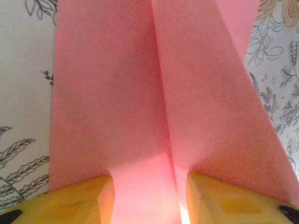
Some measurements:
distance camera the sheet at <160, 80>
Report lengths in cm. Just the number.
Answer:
9.0
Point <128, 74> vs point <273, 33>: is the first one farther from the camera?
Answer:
no
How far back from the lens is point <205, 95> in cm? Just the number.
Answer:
8.5
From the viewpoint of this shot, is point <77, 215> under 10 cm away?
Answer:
yes
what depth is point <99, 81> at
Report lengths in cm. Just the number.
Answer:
7.4
